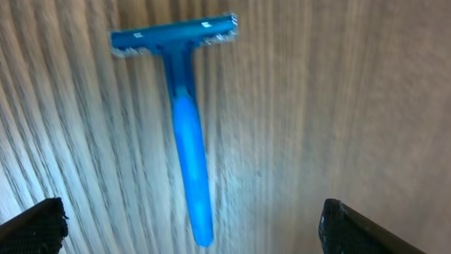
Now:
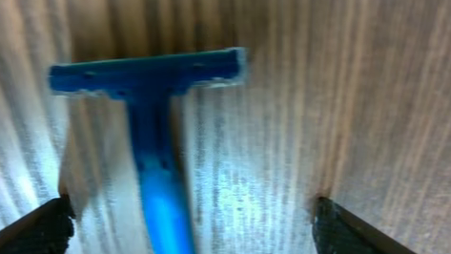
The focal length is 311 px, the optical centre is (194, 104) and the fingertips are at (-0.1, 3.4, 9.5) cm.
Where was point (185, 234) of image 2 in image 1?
[201, 147]
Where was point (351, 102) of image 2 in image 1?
[305, 49]
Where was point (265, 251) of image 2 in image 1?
[255, 170]
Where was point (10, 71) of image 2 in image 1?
[74, 41]
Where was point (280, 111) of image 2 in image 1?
[259, 59]
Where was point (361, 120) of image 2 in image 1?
[314, 62]
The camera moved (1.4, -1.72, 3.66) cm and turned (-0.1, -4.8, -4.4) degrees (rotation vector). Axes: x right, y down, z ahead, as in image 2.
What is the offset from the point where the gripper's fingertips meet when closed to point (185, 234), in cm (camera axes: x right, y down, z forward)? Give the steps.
In image 1: (201, 147)
Lens distortion: small
With the camera's turn undone = (201, 147) rotated by (0.1, 4.8, 4.4) degrees = (224, 148)
Disparity in y = 148 - 234 = -86 px
Pixels from centre = 148 - 104 = 44 px
Depth = (focal length * move down - pixels from centre * move ahead) / disparity = (311 * (-1.72) - 44 * 3.66) / (-86) = (-534.92 - 161.04) / (-86) = -695.96 / (-86) = 8.1 cm
Right of the camera = (x - centre x) * depth / focal length = (185 - 194) * 8.1 / 311 = -0.2 cm
Down from the camera = (y - centre y) * depth / focal length = (234 - 104) * 8.1 / 311 = 3.4 cm
From the fingertips = (right, down, depth) - fingertips = (-0.2, 3.4, 8.1) - (-0.1, 3.4, 9.5) = (-0.1, 0.0, -1.4) cm
Between the fingers? yes
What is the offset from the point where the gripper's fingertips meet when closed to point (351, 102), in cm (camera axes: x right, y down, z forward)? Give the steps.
In image 1: (305, 49)
Lens distortion: small
With the camera's turn undone = (305, 49) rotated by (0.1, 4.8, 4.4) degrees = (339, 57)
Disparity in y = 57 - 102 = -45 px
Pixels from centre = 57 - 104 = -47 px
Depth = (focal length * move down - pixels from centre * move ahead) / disparity = (311 * (-1.72) - (-47) * 3.66) / (-45) = (-534.92 - (-172.02)) / (-45) = -362.9 / (-45) = 8.1 cm
Right of the camera = (x - centre x) * depth / focal length = (351 - 194) * 8.1 / 311 = 4.1 cm
Down from the camera = (y - centre y) * depth / focal length = (102 - 104) * 8.1 / 311 = -0.1 cm
From the fingertips = (right, down, depth) - fingertips = (4.1, -0.1, 8.1) - (-0.1, 3.4, 9.5) = (4.2, -3.5, -1.4) cm
Between the fingers? no
